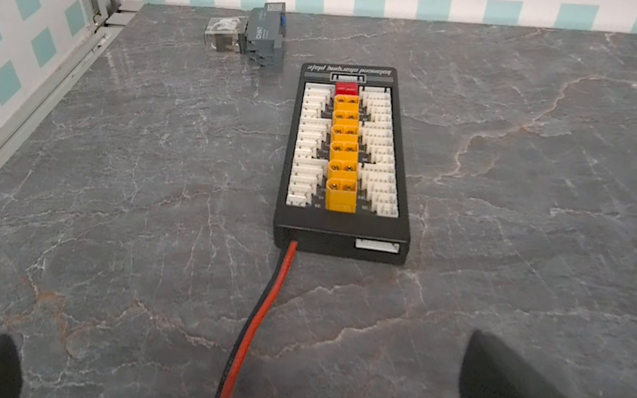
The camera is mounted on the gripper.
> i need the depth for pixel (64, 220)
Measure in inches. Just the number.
10.0
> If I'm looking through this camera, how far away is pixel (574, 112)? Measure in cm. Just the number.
33.8
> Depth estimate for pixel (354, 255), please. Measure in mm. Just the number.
250
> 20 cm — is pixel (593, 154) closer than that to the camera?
no
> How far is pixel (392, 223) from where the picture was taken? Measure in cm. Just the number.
24.7
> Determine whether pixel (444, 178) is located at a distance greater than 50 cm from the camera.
no
